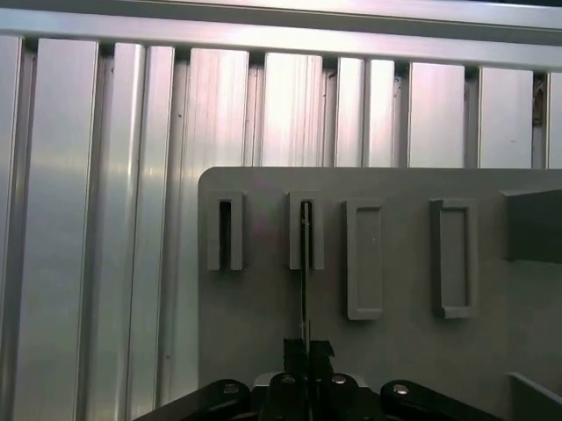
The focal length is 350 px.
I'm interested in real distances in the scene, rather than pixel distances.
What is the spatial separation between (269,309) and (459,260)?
98 mm

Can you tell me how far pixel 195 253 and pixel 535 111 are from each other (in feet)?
0.674

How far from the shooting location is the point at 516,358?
0.179 metres

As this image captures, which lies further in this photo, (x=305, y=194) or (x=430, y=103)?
(x=430, y=103)

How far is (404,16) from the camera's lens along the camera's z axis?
7.43 inches

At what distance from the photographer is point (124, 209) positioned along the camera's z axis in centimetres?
18.1

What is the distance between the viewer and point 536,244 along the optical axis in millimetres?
165

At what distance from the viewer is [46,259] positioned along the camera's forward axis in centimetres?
17.8

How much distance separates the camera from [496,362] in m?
0.178

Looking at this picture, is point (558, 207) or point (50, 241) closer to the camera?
point (558, 207)

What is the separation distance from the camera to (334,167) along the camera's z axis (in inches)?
7.02

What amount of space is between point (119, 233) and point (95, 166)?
38mm

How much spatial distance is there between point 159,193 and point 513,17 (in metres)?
0.217

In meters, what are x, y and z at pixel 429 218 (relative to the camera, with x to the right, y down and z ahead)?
(0.077, 0.002, 0.178)

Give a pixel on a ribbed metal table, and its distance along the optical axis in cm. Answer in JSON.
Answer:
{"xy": [89, 220], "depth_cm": 18.0}

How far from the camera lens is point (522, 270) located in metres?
0.180

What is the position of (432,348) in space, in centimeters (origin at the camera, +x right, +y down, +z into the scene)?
(7.8, 6.8, 17.7)

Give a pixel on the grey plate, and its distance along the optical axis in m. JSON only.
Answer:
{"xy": [246, 324], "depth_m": 0.174}

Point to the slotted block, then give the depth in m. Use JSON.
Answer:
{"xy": [317, 237], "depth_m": 0.155}
